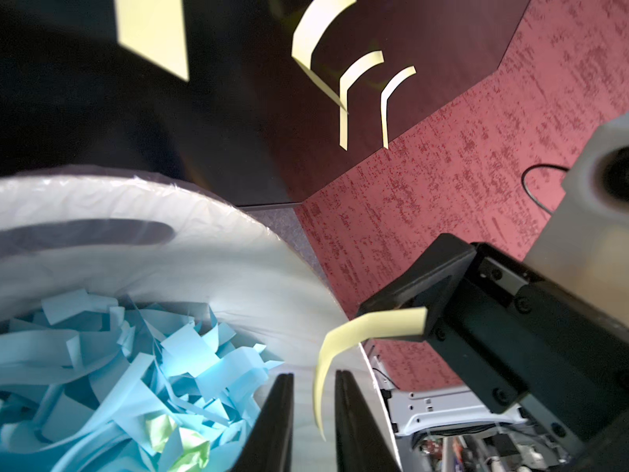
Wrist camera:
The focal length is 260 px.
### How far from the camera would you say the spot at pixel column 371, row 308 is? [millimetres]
130 millimetres

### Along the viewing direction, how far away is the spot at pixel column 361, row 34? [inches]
6 inches

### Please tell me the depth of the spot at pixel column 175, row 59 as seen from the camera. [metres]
0.12 metres

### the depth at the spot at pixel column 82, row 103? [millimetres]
115 millimetres

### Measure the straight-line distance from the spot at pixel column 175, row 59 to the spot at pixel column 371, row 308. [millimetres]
140 millimetres

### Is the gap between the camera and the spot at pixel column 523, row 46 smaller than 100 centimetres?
yes

